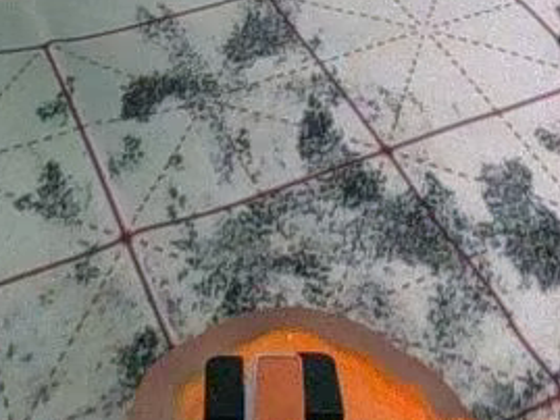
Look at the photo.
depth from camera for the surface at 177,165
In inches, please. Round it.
~11 inches
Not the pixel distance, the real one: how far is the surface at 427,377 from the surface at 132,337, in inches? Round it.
~3 inches
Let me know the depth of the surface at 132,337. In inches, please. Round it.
~10 inches
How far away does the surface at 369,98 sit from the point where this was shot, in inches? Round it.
~12 inches
